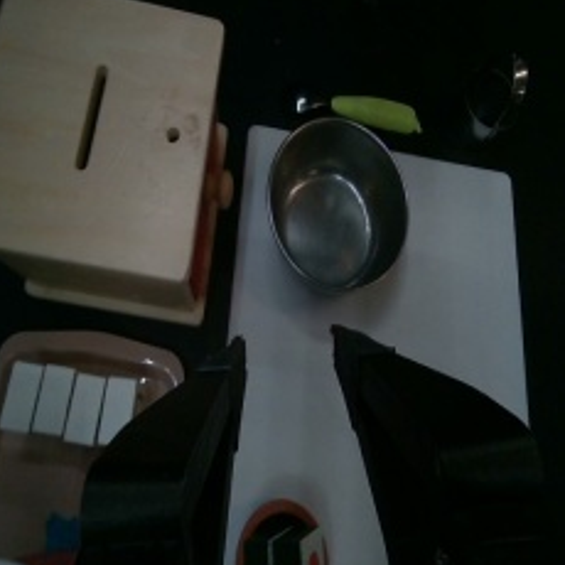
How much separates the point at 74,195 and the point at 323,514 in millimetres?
258

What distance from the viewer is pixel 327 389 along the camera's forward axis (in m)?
0.339

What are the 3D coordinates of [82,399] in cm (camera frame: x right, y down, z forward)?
(-14.4, 6.3, 27.6)

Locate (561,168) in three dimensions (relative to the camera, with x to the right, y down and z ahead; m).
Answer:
(0.303, -0.093, 0.414)

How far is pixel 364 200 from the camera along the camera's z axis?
37.5 centimetres

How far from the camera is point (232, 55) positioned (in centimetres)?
40.0

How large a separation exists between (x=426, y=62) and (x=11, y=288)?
1.460ft

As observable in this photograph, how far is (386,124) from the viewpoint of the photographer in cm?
39.5

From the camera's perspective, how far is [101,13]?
267 millimetres

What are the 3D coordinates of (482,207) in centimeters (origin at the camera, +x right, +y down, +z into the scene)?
(20.6, -5.8, 39.4)

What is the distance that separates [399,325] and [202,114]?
8.77 inches

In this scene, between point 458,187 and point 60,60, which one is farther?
point 458,187

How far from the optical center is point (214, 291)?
0.348m

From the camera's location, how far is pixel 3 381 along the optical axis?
302 millimetres

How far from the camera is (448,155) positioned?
0.402 metres

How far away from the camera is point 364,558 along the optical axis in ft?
1.019

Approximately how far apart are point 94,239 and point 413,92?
34.0 cm

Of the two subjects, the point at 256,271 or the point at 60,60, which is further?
the point at 256,271

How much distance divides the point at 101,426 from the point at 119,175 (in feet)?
0.439

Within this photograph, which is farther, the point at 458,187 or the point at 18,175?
the point at 458,187

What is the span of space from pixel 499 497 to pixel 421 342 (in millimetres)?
300
